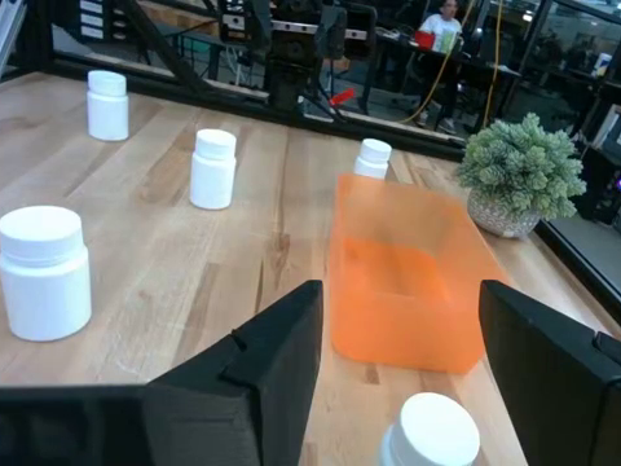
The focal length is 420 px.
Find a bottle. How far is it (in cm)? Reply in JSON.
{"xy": [44, 253], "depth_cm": 22.5}
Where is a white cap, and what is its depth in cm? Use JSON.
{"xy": [108, 83], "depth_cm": 46.2}
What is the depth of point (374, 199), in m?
0.421
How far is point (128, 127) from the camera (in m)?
0.538
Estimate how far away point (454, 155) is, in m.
0.790
